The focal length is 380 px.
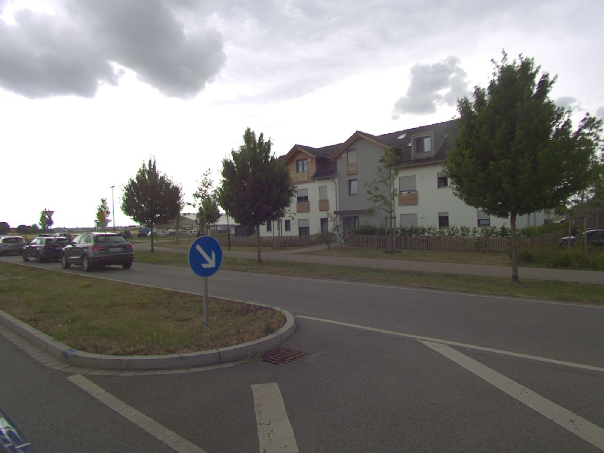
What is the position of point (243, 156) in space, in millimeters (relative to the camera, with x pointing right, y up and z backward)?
(-3033, 3517, -19451)

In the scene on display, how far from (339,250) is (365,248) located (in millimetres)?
2430

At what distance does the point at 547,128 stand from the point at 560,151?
717 mm

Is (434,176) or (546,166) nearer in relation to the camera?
(546,166)

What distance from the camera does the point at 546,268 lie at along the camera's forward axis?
611 inches

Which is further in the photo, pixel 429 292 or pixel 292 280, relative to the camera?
pixel 292 280

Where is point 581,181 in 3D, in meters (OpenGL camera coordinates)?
(8.10, 1.26, -11.20)

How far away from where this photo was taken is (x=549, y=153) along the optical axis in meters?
10.1

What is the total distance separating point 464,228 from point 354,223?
30.1ft

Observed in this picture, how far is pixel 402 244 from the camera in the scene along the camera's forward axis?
84.7ft

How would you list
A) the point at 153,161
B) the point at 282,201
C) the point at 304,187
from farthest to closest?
the point at 304,187 → the point at 153,161 → the point at 282,201

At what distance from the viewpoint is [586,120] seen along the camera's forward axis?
10.6m

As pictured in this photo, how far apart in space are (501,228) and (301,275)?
15.0 m

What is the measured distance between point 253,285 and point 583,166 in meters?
9.80

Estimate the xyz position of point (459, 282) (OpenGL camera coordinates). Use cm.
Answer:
(469, -163, -1142)

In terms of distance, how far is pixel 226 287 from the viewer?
33.2 ft

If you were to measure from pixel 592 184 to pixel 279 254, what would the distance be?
1740 cm

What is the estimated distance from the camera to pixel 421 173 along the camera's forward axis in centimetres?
2890

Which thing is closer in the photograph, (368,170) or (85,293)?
(85,293)

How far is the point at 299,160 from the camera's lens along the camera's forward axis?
36827 mm

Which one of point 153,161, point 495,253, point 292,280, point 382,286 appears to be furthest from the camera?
point 153,161

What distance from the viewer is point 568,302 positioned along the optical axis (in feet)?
23.9

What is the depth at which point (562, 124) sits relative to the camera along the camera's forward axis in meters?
11.6
